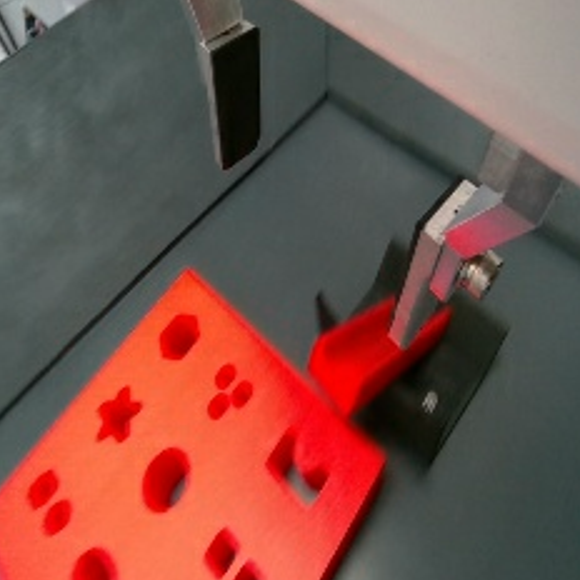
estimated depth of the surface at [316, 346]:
26.0cm
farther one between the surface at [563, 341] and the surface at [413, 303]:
the surface at [563, 341]
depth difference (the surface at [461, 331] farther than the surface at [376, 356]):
7.6cm
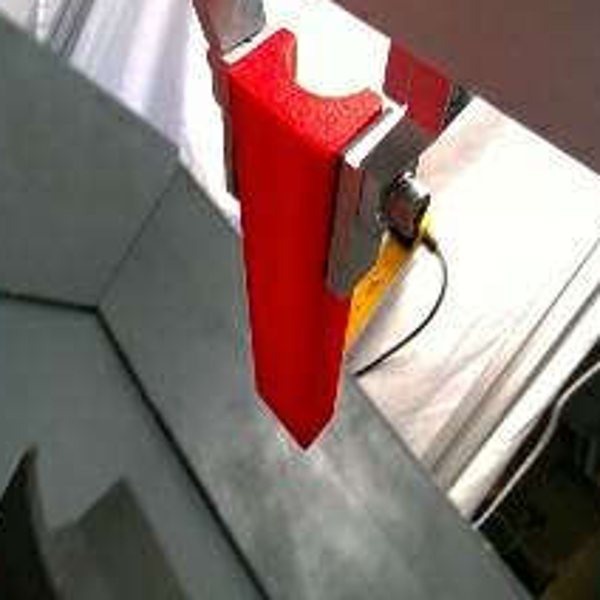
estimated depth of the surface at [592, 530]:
327.5cm
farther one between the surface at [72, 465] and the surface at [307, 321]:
the surface at [72, 465]
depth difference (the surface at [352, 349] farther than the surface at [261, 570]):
21.7cm
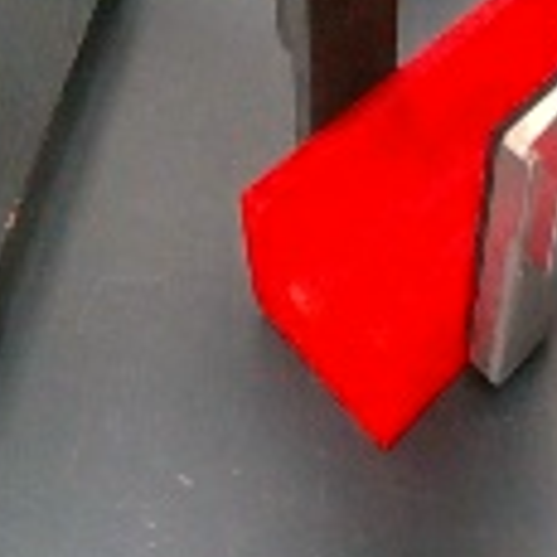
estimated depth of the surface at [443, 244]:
14.0cm
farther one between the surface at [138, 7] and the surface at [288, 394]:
the surface at [138, 7]
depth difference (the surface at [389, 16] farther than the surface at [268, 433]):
2.6cm
